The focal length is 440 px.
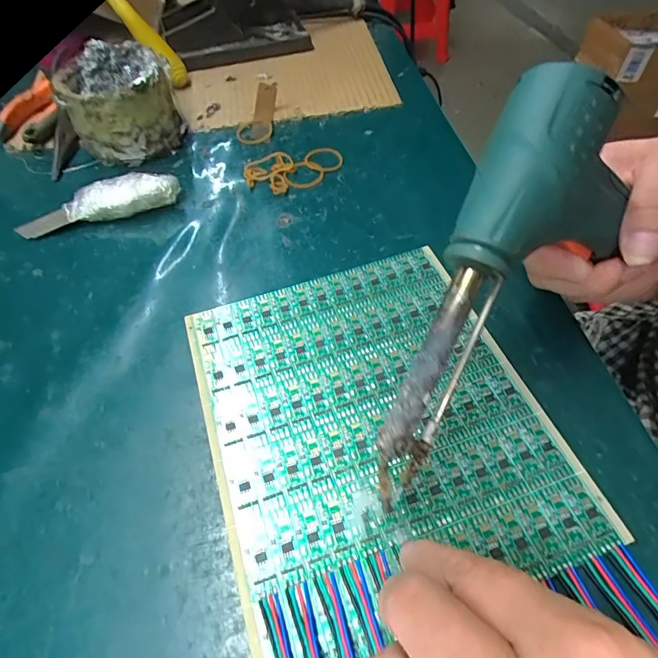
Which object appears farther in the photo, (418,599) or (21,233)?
(21,233)

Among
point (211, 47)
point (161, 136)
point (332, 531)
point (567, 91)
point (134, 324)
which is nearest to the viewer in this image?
point (567, 91)

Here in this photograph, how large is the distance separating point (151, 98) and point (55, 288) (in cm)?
16.9

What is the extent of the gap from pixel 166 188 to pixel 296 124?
144 mm

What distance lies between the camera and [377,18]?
0.511 metres

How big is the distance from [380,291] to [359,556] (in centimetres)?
15.1

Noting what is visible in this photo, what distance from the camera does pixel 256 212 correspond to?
0.334 metres

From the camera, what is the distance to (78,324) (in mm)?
278

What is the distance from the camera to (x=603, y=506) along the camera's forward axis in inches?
7.85

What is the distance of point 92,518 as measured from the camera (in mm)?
210

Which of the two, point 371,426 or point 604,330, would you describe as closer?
point 371,426

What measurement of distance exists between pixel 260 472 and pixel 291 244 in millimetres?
161

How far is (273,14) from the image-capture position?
485 mm

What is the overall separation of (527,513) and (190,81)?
1.557 ft

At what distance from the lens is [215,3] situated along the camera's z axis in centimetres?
43.4

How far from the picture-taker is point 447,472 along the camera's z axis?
21.2 cm

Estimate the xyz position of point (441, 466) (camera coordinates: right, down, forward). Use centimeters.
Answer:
(5.4, 6.6, 21.4)

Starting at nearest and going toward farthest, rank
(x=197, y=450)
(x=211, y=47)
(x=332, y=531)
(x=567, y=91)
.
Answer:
(x=567, y=91), (x=332, y=531), (x=197, y=450), (x=211, y=47)

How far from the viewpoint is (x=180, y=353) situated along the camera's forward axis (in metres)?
0.264

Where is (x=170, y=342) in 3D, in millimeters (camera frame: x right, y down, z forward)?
(-96, 8, 268)

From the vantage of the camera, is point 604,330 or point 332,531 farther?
point 604,330

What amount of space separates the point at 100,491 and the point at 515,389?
0.712ft

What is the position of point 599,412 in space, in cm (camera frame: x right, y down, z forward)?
(13.8, 4.3, 22.7)
